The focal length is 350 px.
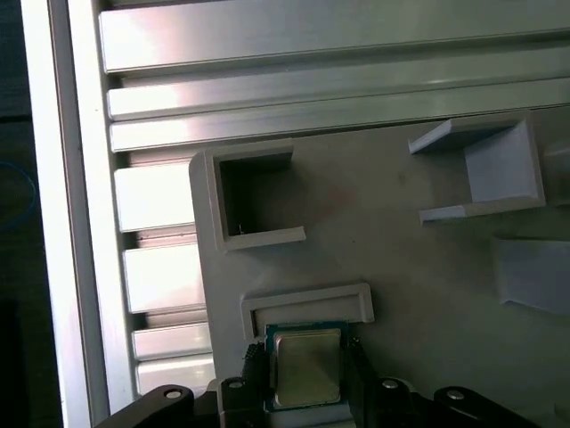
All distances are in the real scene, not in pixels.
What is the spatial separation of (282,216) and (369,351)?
0.247 ft

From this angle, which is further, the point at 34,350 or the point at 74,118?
the point at 34,350

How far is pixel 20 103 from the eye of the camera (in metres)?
1.017

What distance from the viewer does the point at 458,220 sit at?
0.555 ft

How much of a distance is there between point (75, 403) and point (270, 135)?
0.510 ft

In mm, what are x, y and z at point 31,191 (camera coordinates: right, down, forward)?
(-731, -78, 1005)

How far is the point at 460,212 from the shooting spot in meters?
0.134

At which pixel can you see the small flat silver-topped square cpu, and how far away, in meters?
(305,365), 0.143 meters

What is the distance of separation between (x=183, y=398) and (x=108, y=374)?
8.6 cm

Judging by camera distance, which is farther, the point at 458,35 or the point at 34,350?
the point at 34,350

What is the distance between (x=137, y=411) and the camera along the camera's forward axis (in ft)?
0.309

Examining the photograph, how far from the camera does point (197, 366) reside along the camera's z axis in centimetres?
16.8

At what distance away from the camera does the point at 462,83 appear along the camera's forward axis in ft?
0.584

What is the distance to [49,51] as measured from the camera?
6.67 inches

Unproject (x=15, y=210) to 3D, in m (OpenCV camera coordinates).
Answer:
(-0.774, -0.021, 1.000)

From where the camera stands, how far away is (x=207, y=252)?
0.163m

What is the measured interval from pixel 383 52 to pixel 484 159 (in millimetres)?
73

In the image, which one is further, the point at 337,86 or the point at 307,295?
the point at 337,86
